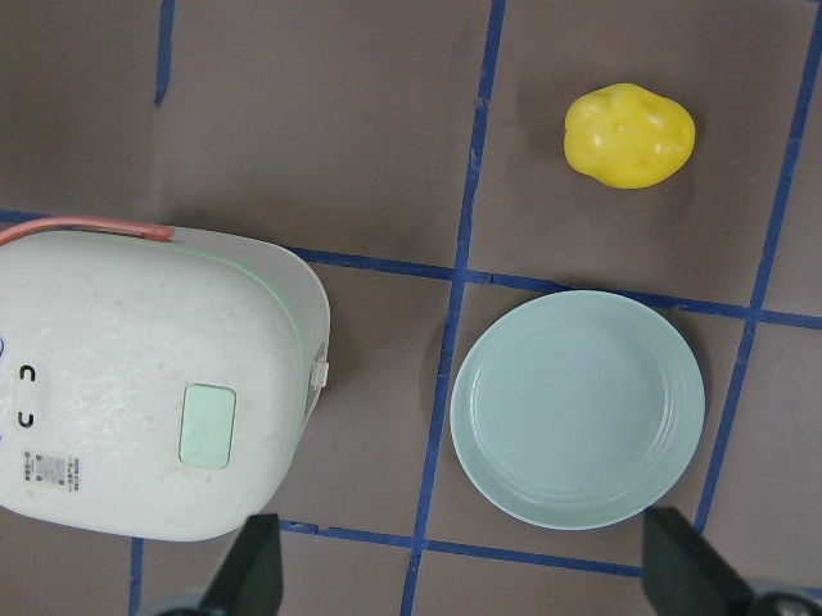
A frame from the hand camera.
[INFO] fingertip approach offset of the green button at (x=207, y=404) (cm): 14.8
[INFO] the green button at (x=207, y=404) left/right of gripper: left
